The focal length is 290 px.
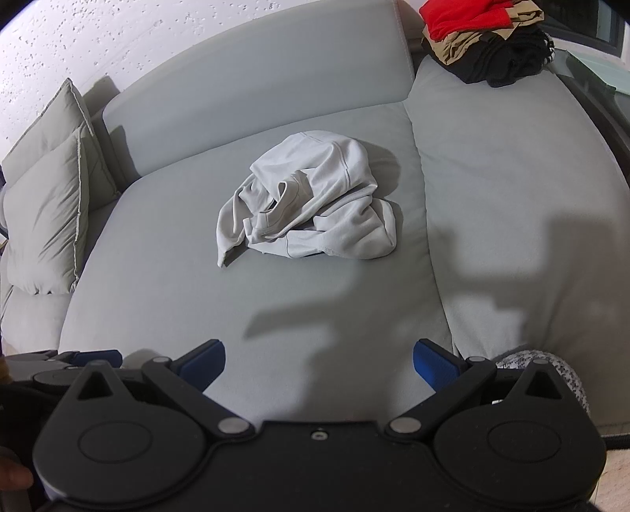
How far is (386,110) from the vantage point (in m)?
0.51

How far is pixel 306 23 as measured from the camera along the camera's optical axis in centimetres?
44.4

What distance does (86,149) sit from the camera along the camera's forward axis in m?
0.60

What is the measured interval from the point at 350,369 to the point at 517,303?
176 mm

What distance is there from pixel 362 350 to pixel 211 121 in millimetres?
636

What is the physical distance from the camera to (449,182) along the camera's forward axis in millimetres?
363

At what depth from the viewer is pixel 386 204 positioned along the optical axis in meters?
0.38

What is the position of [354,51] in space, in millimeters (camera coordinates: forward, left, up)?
(475, -64, 455)

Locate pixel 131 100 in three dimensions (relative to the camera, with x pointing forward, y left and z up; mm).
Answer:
(592, 533, 487)

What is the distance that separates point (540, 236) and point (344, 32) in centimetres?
52.6

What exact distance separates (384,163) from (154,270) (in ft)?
1.43

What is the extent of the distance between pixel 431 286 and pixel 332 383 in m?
0.15

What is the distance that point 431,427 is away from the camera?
0.06 metres

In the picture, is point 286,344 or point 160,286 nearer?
point 286,344

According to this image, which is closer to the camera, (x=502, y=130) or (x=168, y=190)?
(x=502, y=130)

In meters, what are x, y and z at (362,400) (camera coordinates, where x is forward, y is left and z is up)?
(0.267, -0.038, -0.120)

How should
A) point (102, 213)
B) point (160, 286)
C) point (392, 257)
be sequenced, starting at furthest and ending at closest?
point (102, 213) → point (160, 286) → point (392, 257)

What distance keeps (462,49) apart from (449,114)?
142 mm

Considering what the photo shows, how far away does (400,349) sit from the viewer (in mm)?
284

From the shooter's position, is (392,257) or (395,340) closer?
(395,340)

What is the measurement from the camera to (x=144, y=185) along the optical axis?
679mm

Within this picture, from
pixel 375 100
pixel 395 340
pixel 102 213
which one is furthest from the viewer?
pixel 102 213

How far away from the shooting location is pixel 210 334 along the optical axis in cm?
36.2
